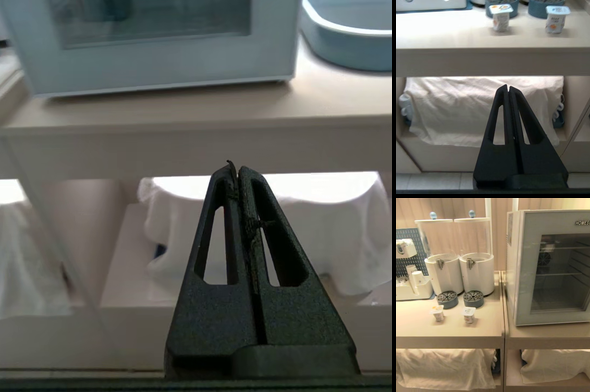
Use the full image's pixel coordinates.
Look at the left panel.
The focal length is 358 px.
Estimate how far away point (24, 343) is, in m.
0.985
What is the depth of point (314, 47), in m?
0.603
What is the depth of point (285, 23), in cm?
46.1
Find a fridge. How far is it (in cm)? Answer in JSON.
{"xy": [163, 65], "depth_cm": 49.4}
